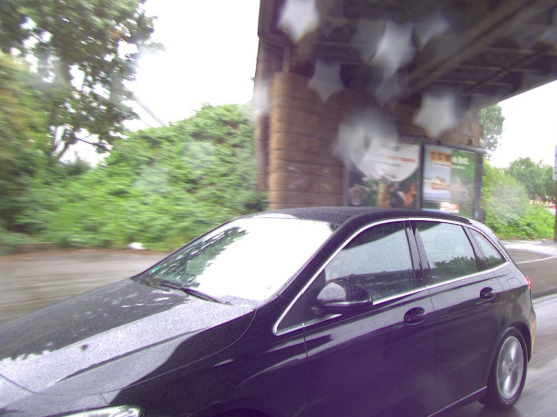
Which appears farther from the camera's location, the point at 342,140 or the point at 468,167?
the point at 468,167

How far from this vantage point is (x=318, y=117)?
44.6 ft

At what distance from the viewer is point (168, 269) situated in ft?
11.7

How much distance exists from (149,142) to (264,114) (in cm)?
735

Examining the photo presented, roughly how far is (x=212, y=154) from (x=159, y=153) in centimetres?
234

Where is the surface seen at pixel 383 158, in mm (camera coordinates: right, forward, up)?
(3348, 15391, 1524)

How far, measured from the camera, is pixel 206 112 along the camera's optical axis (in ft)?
73.1

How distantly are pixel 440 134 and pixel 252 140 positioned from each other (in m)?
6.91

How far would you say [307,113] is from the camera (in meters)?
13.4

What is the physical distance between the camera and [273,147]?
43.0ft

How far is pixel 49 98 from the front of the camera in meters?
20.3

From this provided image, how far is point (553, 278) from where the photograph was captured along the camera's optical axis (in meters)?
10.2

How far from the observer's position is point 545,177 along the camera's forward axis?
229 feet

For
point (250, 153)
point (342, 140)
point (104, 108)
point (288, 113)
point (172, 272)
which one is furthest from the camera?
point (104, 108)

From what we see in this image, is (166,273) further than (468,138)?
No

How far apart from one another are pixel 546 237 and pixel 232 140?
14.9 metres

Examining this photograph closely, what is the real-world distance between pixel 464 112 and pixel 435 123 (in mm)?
3585

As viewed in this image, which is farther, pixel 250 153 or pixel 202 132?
pixel 202 132

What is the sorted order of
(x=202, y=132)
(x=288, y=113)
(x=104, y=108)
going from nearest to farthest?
(x=288, y=113) < (x=202, y=132) < (x=104, y=108)

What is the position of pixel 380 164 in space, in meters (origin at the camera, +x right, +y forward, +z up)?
(3.24, 15.30, 1.33)

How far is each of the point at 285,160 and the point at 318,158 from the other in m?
1.16

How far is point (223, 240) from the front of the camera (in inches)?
147

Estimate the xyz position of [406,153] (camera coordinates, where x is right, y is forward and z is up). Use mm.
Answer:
(4267, 16133, 1784)
